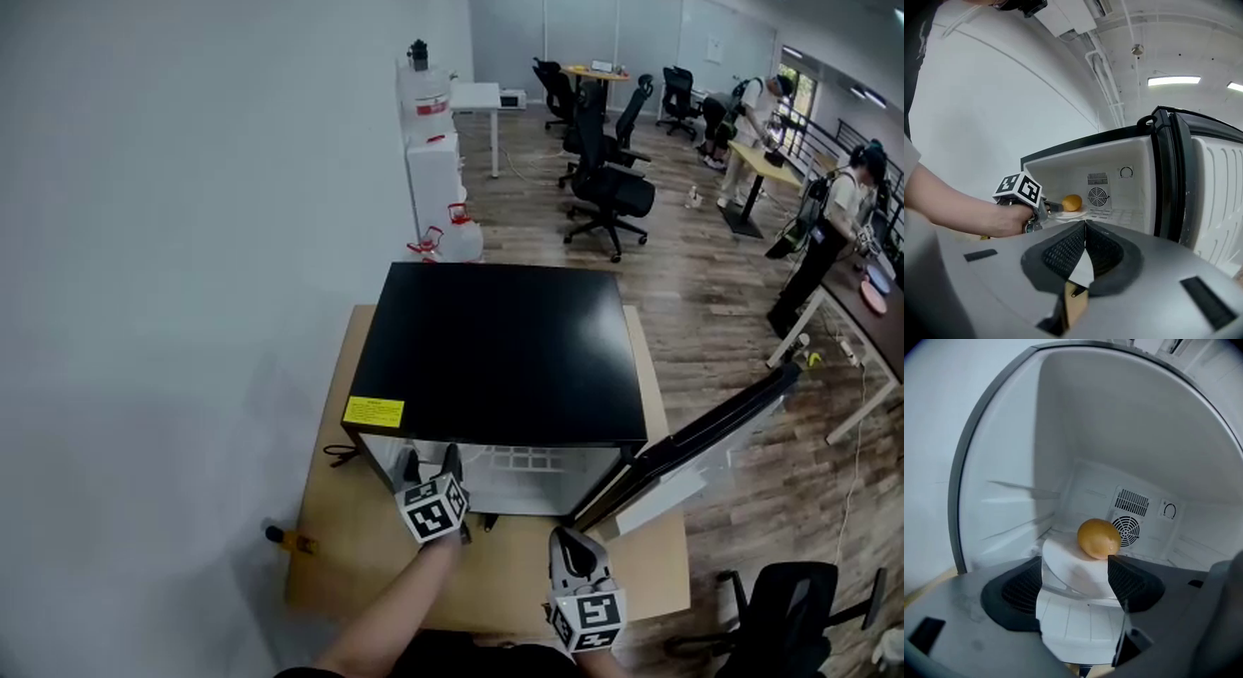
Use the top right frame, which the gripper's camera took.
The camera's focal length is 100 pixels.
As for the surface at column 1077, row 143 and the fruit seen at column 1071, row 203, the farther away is the fruit seen at column 1071, row 203.
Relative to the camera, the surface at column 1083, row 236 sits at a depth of 0.098 m.
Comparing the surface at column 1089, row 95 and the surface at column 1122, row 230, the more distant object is the surface at column 1089, row 95.
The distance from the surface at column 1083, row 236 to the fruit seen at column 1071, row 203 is 0.247 m.
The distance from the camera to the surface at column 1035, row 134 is 0.719 m.
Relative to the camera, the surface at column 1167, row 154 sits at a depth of 0.084 m.
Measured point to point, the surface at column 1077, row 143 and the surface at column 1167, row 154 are 0.158 m apart.
